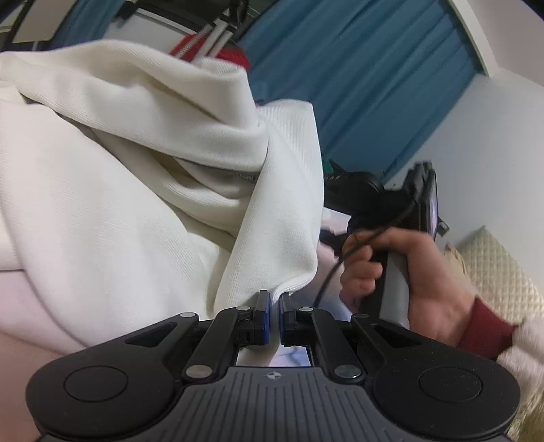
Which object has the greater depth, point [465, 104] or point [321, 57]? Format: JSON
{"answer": "point [465, 104]"}
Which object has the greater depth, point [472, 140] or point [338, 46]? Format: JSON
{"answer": "point [472, 140]"}
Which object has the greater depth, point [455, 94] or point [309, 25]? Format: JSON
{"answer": "point [455, 94]"}
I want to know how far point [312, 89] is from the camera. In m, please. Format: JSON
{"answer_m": 1.49}
